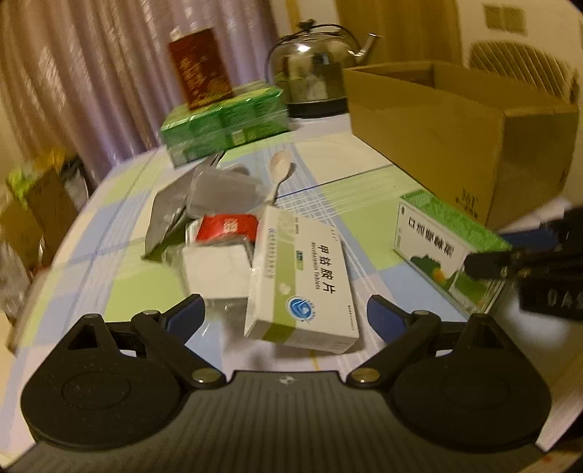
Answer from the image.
Okay, pixel <110, 249> versus the white tablet box @ <302, 284>: which one's closer to the camera?

the white tablet box @ <302, 284>

Checking: how far is the carton @ <456, 138> from my camera right now? I need it in centimetres.

20.8cm

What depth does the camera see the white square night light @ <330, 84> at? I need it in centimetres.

not in view

So how far away from us is pixel <117, 313> in this picture? I need it in centimetres.

24.7cm

